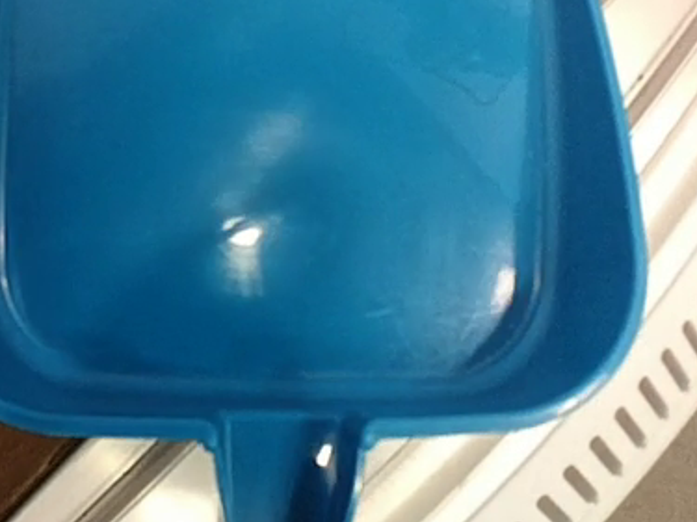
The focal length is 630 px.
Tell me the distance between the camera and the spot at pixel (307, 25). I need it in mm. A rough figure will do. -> 110 millimeters
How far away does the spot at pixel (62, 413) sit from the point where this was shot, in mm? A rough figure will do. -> 73 millimeters
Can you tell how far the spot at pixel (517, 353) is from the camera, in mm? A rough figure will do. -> 106 millimeters
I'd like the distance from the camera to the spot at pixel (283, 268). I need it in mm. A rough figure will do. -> 103 millimeters
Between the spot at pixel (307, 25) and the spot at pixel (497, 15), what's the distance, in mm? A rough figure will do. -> 39 millimeters
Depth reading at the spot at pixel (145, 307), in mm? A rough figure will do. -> 98 millimeters
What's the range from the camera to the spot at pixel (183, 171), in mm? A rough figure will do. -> 102 millimeters
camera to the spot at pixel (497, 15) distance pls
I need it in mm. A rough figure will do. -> 118 millimeters
